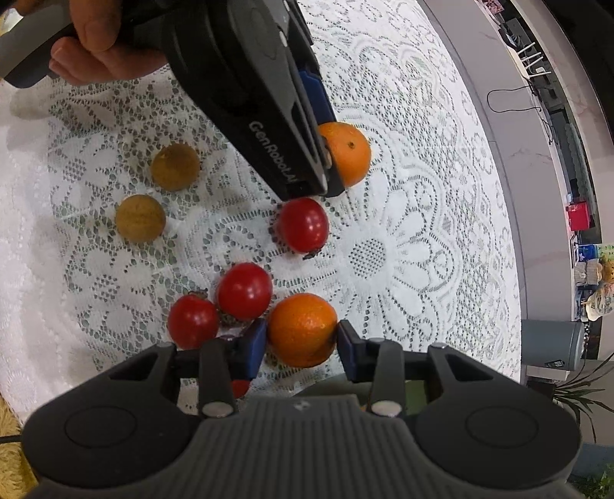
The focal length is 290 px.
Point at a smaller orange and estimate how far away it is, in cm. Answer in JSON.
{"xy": [301, 329], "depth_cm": 13.7}
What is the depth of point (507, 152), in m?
1.147
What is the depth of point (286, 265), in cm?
18.6
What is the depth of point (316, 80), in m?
0.148
